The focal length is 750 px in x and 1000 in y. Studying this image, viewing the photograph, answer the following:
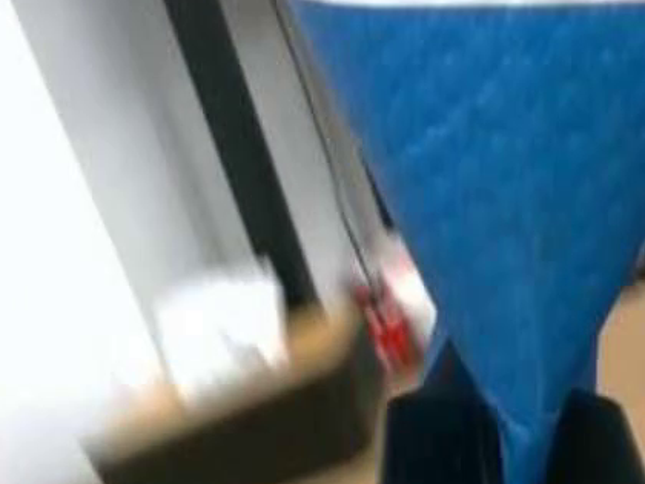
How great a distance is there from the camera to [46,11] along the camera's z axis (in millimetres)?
716

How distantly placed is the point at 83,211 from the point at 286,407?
247mm

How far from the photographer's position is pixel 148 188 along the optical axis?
78.9 centimetres

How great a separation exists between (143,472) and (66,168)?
219mm

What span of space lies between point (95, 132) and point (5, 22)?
0.100 m

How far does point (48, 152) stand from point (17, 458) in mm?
236

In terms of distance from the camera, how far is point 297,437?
0.601 metres

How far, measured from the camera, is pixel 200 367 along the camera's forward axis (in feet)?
2.166

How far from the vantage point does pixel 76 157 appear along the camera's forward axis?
710 mm

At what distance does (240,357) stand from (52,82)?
24.9cm

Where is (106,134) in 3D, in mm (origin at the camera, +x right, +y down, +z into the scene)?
(-199, -72, 751)

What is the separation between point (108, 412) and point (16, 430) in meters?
0.104

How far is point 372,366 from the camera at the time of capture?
0.637 m

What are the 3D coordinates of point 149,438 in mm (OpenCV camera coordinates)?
(-139, 123, 625)

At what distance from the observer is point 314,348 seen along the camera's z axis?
605 millimetres

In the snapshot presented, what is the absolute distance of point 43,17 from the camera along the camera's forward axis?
71.3 cm

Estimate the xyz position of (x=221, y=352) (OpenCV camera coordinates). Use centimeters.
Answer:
(-8.3, 7.3, 65.1)

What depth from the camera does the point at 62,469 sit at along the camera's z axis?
75.7 cm
